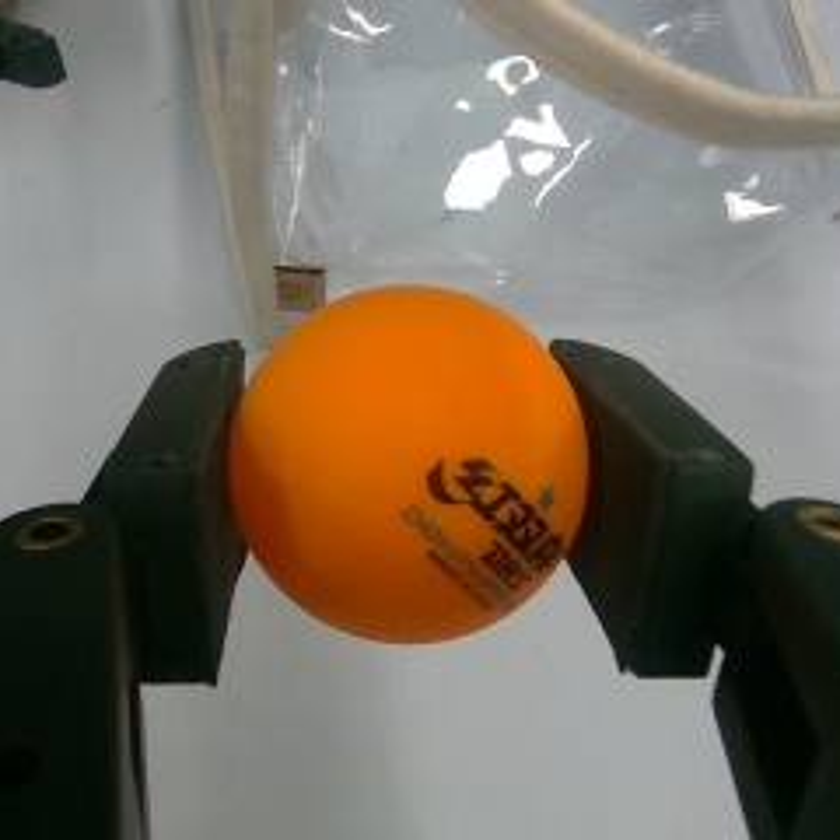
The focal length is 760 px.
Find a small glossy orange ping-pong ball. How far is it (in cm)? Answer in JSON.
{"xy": [411, 449], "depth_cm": 8.3}
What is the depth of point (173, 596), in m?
0.080
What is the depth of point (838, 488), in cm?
27.8
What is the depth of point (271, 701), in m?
0.286
